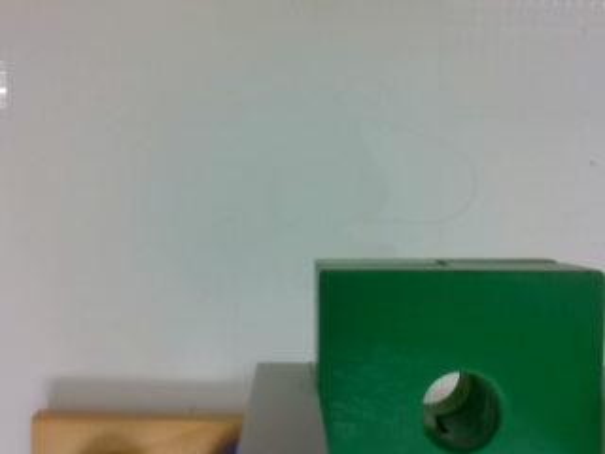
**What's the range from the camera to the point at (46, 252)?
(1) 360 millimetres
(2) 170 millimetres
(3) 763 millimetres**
(1) 360 millimetres

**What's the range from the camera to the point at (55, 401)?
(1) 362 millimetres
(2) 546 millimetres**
(1) 362 millimetres

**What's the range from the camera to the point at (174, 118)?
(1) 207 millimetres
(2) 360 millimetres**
(2) 360 millimetres

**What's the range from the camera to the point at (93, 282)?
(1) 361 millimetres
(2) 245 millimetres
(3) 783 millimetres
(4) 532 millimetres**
(1) 361 millimetres

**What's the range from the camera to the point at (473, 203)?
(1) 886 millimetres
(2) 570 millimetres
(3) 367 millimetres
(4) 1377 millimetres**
(3) 367 millimetres

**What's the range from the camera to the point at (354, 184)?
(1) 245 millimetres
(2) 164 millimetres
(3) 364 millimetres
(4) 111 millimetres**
(3) 364 millimetres

